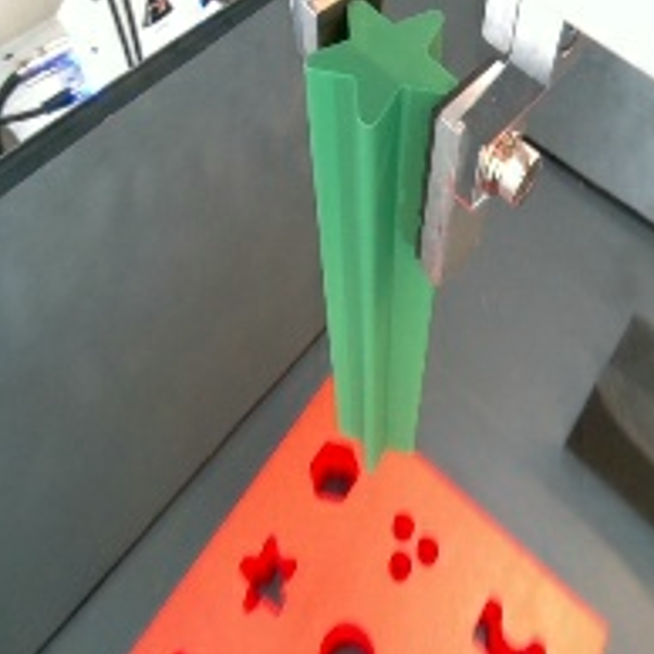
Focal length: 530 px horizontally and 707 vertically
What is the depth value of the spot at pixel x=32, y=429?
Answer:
Around 14.9 inches.
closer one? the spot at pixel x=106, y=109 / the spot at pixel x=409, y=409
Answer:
Pretty sure it's the spot at pixel x=409, y=409.
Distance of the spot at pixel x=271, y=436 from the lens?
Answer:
It's 17.8 inches away.
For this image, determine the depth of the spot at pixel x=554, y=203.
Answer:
21.8 inches or so.
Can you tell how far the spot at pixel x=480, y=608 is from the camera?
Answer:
It's roughly 13.2 inches from the lens.
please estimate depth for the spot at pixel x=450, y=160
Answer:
Approximately 4.0 inches.
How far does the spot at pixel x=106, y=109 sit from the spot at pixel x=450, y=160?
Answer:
15.9 inches
